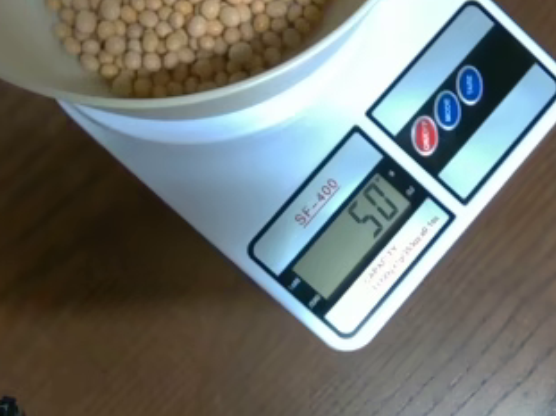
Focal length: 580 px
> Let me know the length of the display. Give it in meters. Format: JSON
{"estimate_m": 0.052}
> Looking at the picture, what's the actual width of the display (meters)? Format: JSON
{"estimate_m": 0.020}
